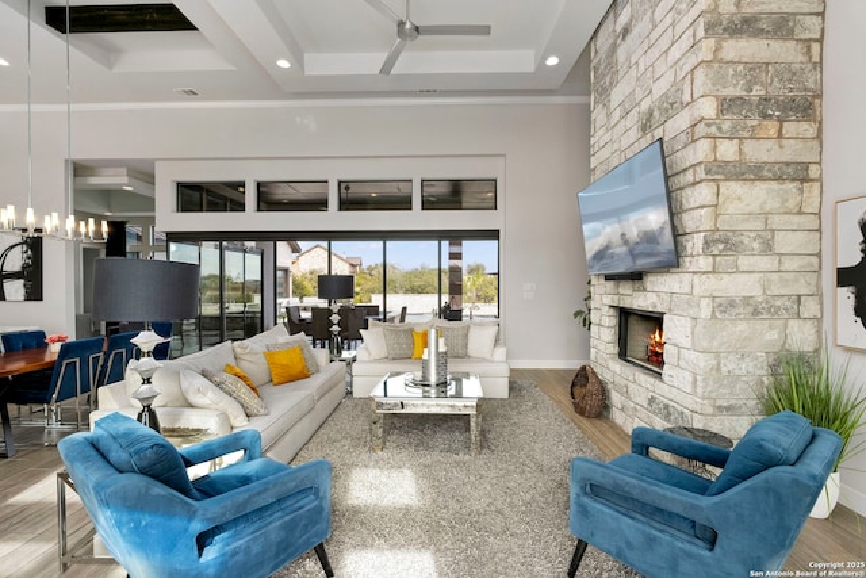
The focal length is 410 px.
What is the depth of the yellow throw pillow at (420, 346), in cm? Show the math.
Edge pixels: (420, 330), (419, 359)
Real span ≈ 36.2 cm
Span in pixels = √((420 − 419)² + (359 − 330)²) = 29 px
Depth = focal length × real span ÷ span in pixels = 410 × 36.2 ÷ 29 = 511.8 cm
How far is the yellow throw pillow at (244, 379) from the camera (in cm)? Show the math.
Edge pixels: (224, 365), (259, 390)
Real span ≈ 33.2 cm
Span in pixels = √((259 − 224)² + (390 − 365)²) = 43 px
Depth = focal length × real span ÷ span in pixels = 410 × 33.2 ÷ 43 = 316.6 cm
